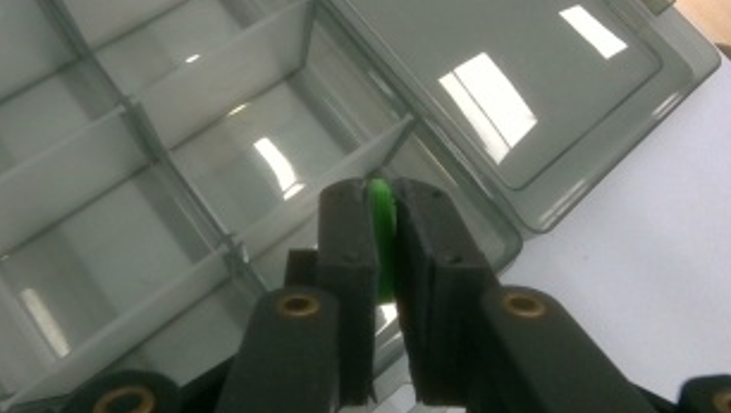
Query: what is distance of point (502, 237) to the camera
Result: Around 15.8 cm
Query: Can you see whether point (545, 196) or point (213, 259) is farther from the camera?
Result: Point (545, 196)
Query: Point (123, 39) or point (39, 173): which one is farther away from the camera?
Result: Point (123, 39)
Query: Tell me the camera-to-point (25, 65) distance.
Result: Around 16.0 cm
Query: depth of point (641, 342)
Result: Around 18.9 cm
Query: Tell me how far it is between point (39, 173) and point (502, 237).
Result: Around 13.1 cm
